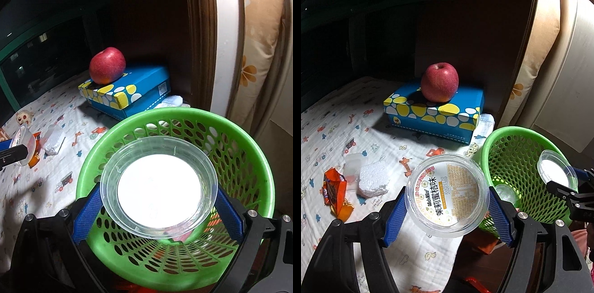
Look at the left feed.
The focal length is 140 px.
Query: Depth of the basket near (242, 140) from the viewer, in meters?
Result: That's 0.176 m.
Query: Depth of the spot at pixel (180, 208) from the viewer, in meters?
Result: That's 0.103 m.
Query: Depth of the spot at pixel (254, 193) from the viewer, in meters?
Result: That's 0.146 m.
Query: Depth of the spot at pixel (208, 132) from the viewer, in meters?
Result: That's 0.230 m.
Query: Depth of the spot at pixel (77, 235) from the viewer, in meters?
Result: That's 0.061 m.
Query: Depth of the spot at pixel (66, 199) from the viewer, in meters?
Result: That's 0.218 m.
